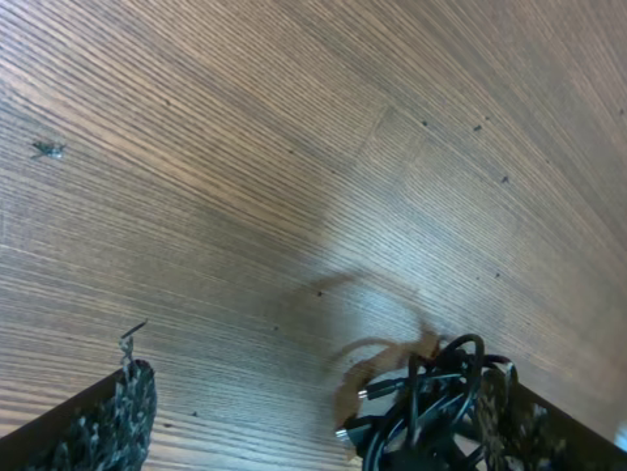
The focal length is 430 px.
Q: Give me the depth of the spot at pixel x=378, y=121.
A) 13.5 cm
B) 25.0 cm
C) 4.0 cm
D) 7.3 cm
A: B
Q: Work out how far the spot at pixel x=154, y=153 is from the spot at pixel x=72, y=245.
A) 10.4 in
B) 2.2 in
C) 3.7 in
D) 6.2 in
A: B
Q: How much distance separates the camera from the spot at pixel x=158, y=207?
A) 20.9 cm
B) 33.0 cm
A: A
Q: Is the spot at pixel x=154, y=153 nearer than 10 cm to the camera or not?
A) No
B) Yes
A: A
